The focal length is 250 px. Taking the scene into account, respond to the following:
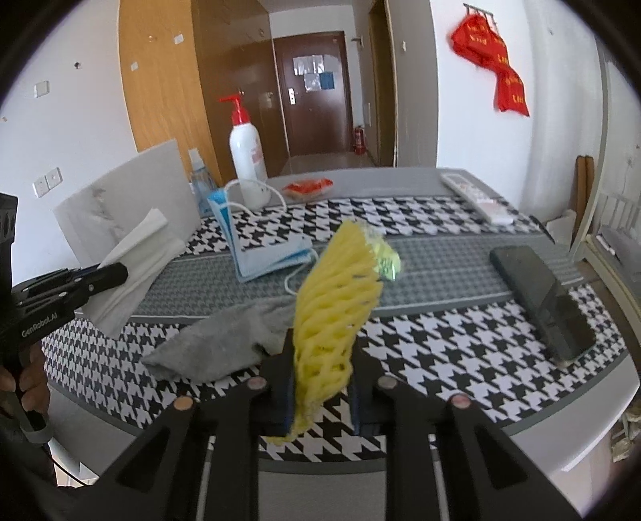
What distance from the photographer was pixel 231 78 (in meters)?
1.315

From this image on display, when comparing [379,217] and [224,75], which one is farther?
[224,75]

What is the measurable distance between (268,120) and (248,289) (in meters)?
2.808

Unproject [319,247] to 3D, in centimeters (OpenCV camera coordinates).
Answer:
(-0.1, -3.0, 29.3)

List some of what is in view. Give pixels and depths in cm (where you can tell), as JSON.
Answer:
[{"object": "grey sock", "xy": [224, 340], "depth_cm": 19.4}, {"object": "houndstooth mat", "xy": [440, 352], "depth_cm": 17.0}, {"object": "tissue", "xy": [132, 260], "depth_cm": 16.5}, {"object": "dark phone", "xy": [541, 296]}, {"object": "yellow foam fruit net", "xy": [336, 296]}, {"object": "remote", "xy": [476, 200], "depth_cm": 32.3}]

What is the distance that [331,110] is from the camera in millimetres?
3075

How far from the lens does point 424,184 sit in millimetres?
421

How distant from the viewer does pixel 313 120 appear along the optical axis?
10.449 ft

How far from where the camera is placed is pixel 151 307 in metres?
0.242

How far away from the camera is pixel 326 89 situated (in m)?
2.852

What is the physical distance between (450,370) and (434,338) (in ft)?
0.105

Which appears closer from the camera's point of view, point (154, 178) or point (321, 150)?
point (154, 178)

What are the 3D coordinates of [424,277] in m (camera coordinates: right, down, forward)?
(0.105, 0.005, 0.235)

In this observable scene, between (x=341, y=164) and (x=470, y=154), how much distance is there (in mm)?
2082

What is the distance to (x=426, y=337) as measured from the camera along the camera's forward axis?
183 millimetres

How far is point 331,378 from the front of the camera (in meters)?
0.081

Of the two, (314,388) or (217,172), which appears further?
(217,172)

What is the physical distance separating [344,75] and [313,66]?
0.466 m
